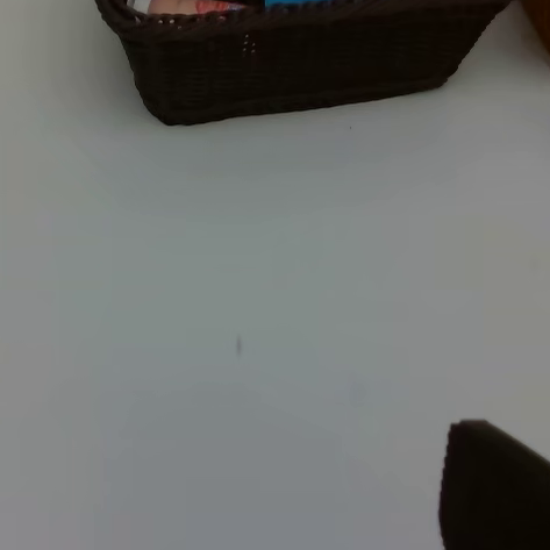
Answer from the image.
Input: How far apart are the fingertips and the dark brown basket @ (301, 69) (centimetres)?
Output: 29 cm
